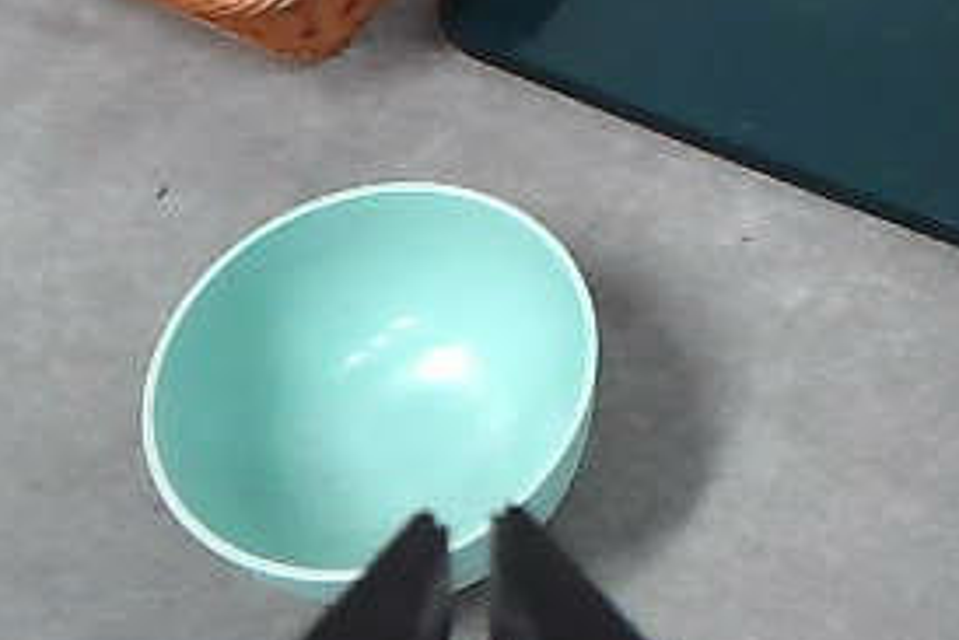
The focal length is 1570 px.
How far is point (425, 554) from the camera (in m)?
0.114
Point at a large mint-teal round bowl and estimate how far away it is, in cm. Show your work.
Pixel: (383, 361)
Edges: (145, 411), (597, 366)
Apparent size = sqrt((597 - 145)**2 + (411 - 366)**2) = 454 px
Real size ~ 12.0 cm
Distance from the camera = focal length * real size / apparent size = 1570 * 12.0 / 454 = 41.5 cm
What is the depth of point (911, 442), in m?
0.416
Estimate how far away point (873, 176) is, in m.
0.467
